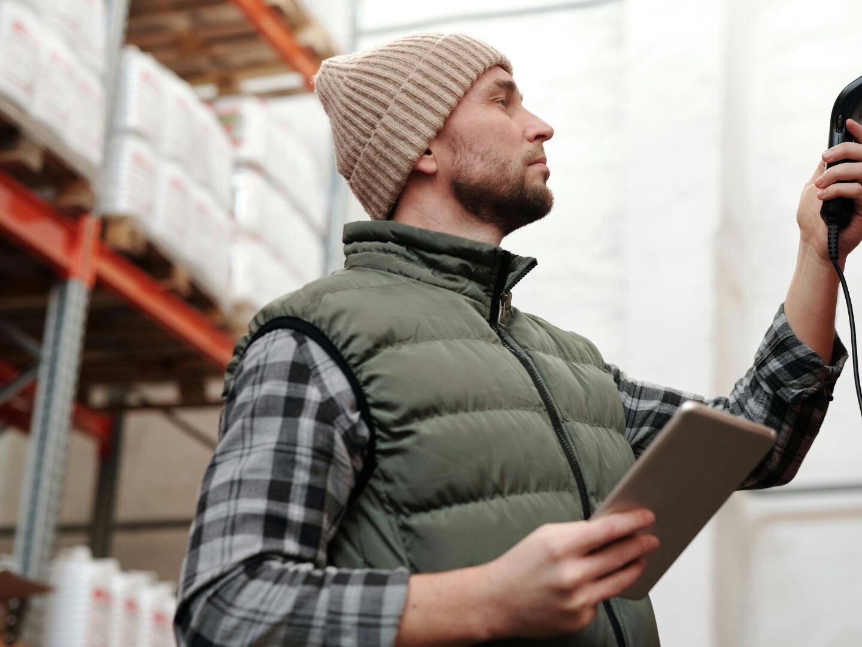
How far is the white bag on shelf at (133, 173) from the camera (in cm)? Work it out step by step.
Opposite edges: (138, 137), (121, 216)
True size ~ 36.1 cm
Size in the image = sqrt((138 - 121)**2 + (216 - 137)**2) = 81 px
Focal length ~ 1170 px
Depth = focal length * true size / size in the image = 1170 * 36.1 / 81 = 521.4 cm
